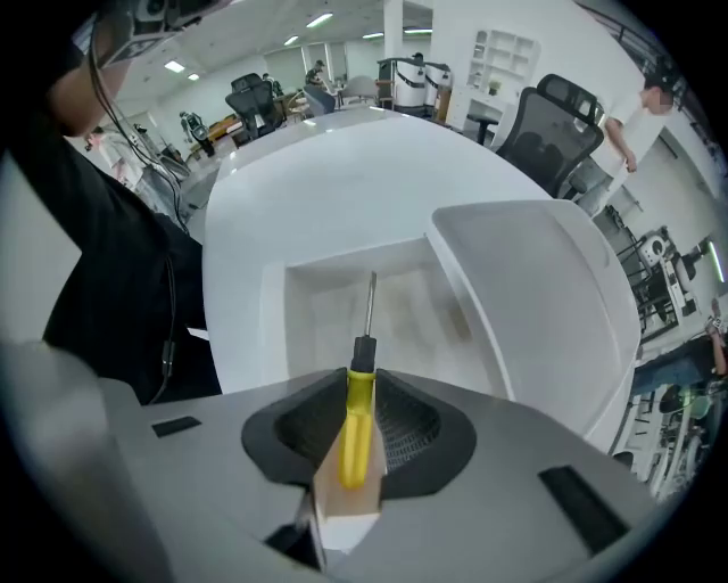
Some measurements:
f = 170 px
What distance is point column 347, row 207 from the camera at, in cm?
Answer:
23.6 cm
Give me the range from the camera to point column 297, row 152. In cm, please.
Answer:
32.9 cm
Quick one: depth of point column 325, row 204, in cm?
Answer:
24.1 cm
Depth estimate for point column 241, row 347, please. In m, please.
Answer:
0.160 m
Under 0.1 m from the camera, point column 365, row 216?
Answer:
nope
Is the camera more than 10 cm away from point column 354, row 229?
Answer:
yep
